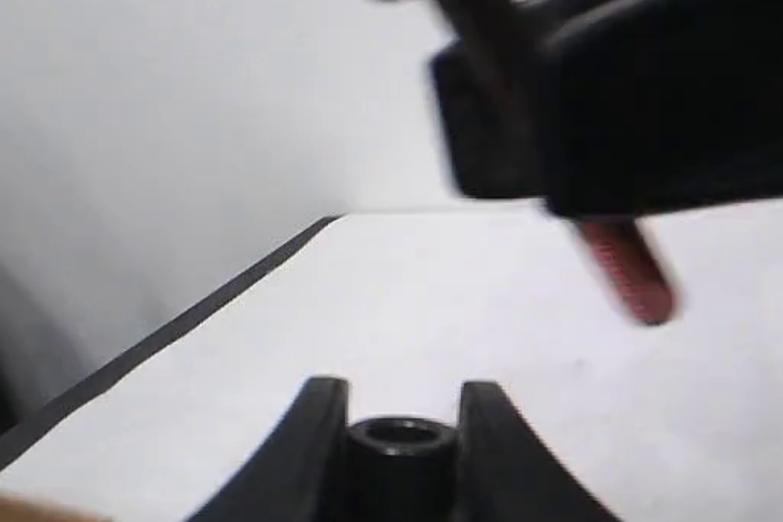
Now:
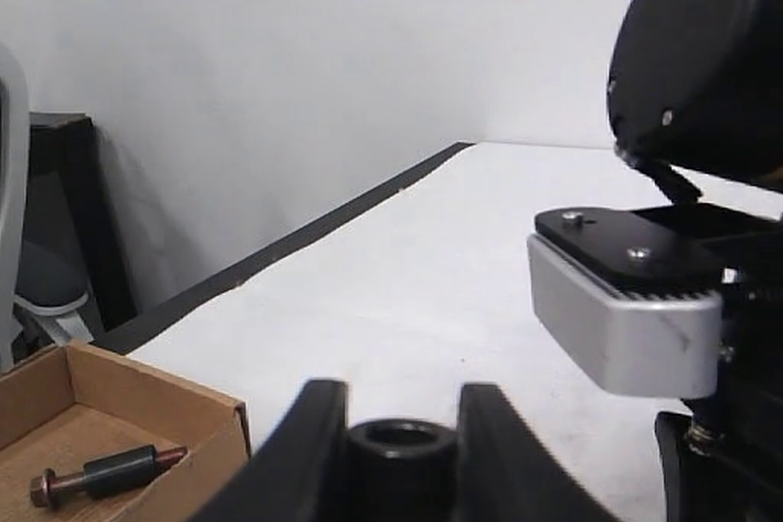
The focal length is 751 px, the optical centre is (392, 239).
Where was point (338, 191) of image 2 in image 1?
[216, 274]
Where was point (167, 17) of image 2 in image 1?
[19, 119]
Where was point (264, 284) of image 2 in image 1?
[136, 384]
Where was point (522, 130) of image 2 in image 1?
[386, 197]
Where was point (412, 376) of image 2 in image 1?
hidden
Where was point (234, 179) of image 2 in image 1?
[107, 273]
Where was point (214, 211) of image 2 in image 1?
[90, 308]
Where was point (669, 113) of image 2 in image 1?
moved
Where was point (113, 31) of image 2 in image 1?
out of view
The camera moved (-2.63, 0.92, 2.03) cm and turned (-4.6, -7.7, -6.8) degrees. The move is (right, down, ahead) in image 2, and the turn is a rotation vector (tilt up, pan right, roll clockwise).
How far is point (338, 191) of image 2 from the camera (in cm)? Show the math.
Same point in image 1: (216, 274)
Lens distortion: small
Without the rotation = (216, 274) rotated by (4.6, 7.7, 6.8) degrees = (320, 199)
Shift in x = 320 - 338 = -18 px
Pixels from centre = 320 - 392 = -72 px
Depth = (focal length * move right - pixels from centre * move ahead) / shift = (751 * (-2.63) - (-72) * 2.03) / (-18) = (-1975.13 - (-146.16)) / (-18) = -1828.97 / (-18) = 101.6 cm
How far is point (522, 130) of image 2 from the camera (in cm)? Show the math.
Same point in image 1: (386, 197)
Lens distortion: small
Without the rotation = (386, 197) rotated by (4.6, 7.7, 6.8) degrees = (496, 141)
Shift in x = 496 - 522 = -26 px
Pixels from centre = 496 - 392 = 104 px
Depth = (focal length * move right - pixels from centre * move ahead) / shift = (751 * (-2.63) - 104 * 2.03) / (-26) = (-1975.13 - 211.12) / (-26) = -2186.25 / (-26) = 84.1 cm
